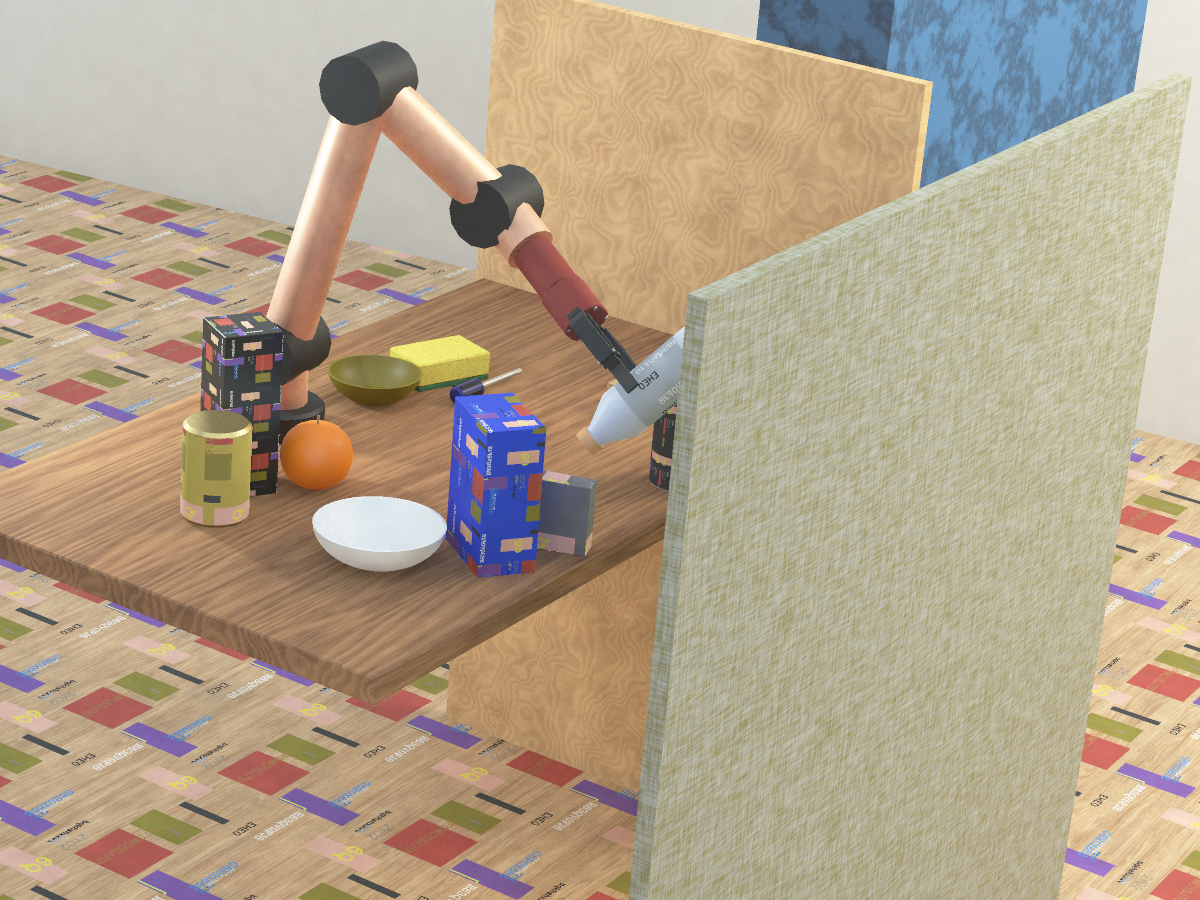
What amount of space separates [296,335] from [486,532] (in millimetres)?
419

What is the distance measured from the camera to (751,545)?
8.916 ft

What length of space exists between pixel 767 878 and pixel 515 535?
1.472ft

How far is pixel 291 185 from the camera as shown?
620.9cm

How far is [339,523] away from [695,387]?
717 mm

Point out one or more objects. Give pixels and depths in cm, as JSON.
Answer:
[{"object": "bowl", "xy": [374, 378], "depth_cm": 357.6}, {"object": "box", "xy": [495, 484], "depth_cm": 306.1}]

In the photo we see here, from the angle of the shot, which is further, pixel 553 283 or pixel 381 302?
pixel 381 302

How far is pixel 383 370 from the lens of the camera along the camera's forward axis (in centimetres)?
357.9

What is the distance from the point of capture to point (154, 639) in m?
4.399

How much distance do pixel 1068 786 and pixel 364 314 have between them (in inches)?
95.95

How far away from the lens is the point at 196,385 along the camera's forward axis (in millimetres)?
5355

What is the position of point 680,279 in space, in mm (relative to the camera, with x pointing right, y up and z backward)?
(104, 221, -3804)

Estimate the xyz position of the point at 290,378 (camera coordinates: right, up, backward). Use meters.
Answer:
(-0.355, 0.082, -3.362)

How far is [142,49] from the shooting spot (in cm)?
626.9

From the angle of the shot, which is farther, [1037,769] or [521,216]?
[1037,769]

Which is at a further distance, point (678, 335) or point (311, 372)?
point (311, 372)

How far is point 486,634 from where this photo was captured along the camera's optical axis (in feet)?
9.918

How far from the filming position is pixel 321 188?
128.59 inches
